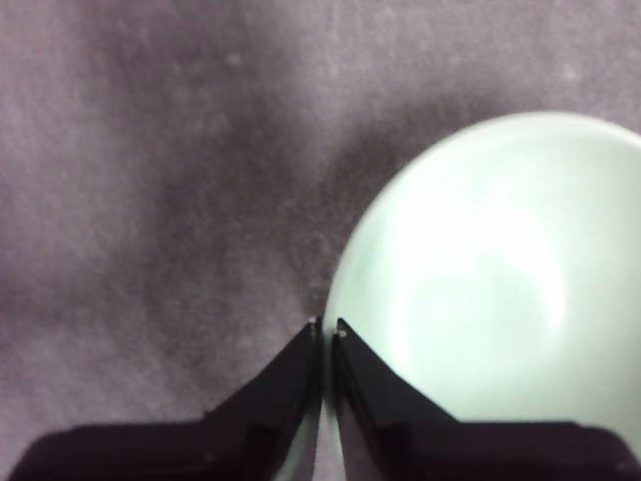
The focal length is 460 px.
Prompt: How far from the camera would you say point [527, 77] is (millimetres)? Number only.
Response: 213

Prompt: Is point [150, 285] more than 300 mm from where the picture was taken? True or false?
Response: False

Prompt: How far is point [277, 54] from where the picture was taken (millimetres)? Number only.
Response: 193

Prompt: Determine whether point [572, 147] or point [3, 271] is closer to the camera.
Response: point [572, 147]

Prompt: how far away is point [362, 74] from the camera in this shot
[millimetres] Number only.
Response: 199

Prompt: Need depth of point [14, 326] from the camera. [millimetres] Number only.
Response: 166

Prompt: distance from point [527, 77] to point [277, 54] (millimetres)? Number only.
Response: 116

